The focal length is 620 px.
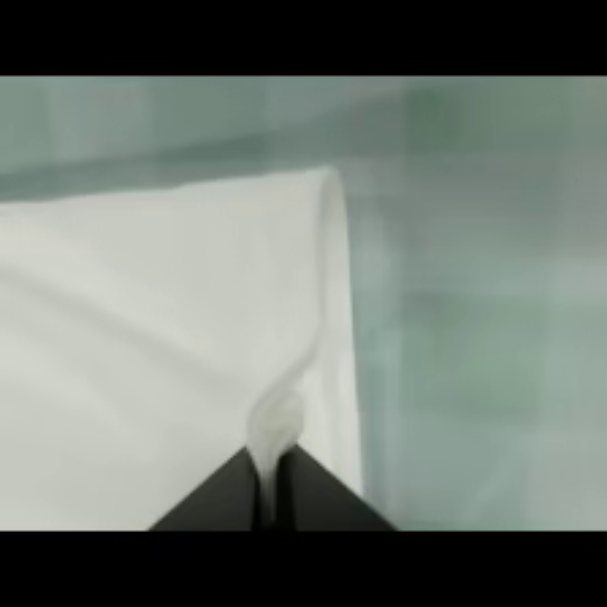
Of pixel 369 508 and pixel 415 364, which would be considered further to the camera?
pixel 415 364

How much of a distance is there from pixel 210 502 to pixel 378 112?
0.117 m

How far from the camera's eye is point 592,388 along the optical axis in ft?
0.603

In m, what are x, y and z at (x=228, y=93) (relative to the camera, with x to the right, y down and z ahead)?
(-0.011, -0.075, 0.192)

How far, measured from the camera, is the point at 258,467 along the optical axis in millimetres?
175

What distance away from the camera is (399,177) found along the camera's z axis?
183 millimetres

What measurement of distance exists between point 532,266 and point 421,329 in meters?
0.037

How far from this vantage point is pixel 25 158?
22.9 cm

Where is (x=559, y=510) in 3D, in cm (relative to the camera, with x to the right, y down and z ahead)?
(9.6, 5.6, 20.2)

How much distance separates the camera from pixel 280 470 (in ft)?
0.604

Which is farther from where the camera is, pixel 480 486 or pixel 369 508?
pixel 480 486

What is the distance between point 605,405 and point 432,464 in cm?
5.7

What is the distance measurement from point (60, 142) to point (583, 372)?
0.616 ft

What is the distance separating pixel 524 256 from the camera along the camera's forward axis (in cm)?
17.6

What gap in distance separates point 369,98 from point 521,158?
4.5 centimetres

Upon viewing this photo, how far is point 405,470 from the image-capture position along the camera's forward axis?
0.217 meters

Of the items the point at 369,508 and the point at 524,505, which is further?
the point at 524,505

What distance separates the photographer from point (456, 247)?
0.599 ft

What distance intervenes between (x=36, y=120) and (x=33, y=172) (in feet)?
0.060

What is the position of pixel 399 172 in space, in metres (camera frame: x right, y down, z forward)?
(0.040, -0.048, 0.182)

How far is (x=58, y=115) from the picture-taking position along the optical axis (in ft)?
0.713
